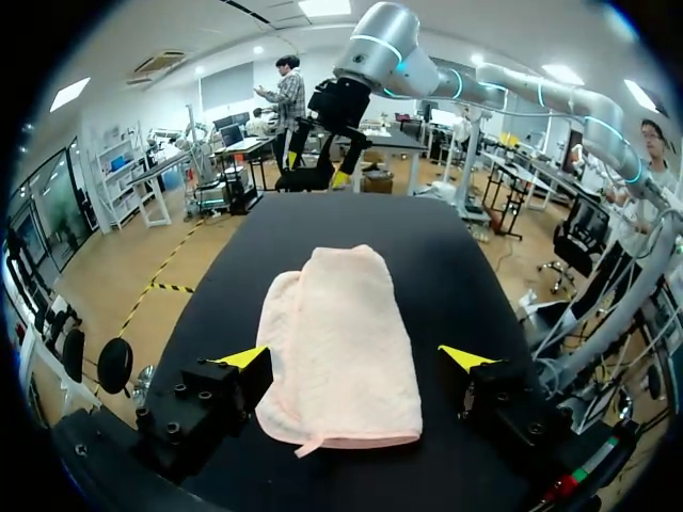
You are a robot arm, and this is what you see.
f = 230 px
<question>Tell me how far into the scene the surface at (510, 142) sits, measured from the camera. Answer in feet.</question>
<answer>9.4 ft from the camera.</answer>
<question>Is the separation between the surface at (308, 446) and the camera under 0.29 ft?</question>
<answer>No</answer>
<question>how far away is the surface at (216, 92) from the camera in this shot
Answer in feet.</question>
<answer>I'd estimate 10.1 ft.</answer>
